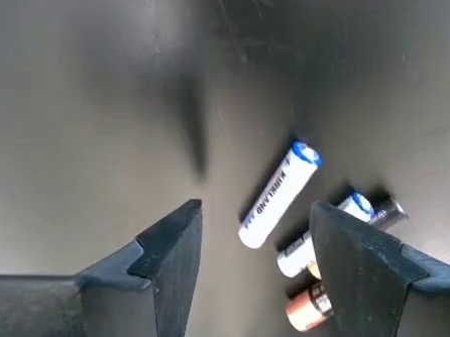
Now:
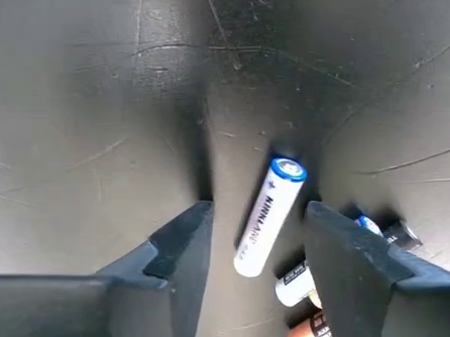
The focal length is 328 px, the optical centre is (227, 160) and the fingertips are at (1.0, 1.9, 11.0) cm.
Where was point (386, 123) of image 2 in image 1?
[378, 109]
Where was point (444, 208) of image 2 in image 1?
[430, 186]
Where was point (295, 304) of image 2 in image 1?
[295, 275]
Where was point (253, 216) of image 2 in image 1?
[266, 188]
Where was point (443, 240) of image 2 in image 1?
[428, 216]
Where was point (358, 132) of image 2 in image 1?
[352, 117]
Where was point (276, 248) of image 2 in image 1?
[280, 222]
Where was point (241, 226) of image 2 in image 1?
[252, 196]
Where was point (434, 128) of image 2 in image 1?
[420, 113]
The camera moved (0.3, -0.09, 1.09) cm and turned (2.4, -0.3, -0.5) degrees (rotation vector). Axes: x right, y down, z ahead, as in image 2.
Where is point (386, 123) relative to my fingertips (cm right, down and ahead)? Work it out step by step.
Same point in image 1: (378, 109)
Lens distortion: small
Without the rotation = (378, 109) rotated by (-2.4, 0.3, 0.5) degrees = (380, 124)
Shift in x = 380 − 386 = -6 px, too small to triangulate
Depth by eye ≈ 9.0 cm
Right of the camera = (x − centre x) × depth / focal length = (386 − 227) × 9.0 / 328 = 4.4 cm
Down from the camera = (y − centre y) × depth / focal length = (123 − 160) × 9.0 / 328 = -1.0 cm
From the fingertips = (right, down, depth) − fingertips = (4.4, -1.0, 9.0) − (1.0, 1.9, 11.0) = (3.4, -2.9, -2.0) cm
Between the fingers? no
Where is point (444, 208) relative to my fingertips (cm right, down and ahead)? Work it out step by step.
Same point in image 1: (430, 186)
Lens distortion: small
Without the rotation = (430, 186) rotated by (-2.4, 0.3, 0.5) degrees = (433, 202)
Shift in x = 433 − 444 = -11 px
Pixels from centre = 433 − 227 = 206 px
Depth = (focal length × move right − pixels from centre × move ahead) / shift = (328 × 0.3 − 206 × 1.09) / (-11) = (98.4 − 224.54) / (-11) = -126.14 / (-11) = 11.5 cm
Right of the camera = (x − centre x) × depth / focal length = (444 − 227) × 11.5 / 328 = 7.6 cm
Down from the camera = (y − centre y) × depth / focal length = (208 − 160) × 11.5 / 328 = 1.7 cm
From the fingertips = (right, down, depth) − fingertips = (7.6, 1.7, 11.5) − (1.0, 1.9, 11.0) = (6.6, -0.2, 0.5) cm
Between the fingers? no
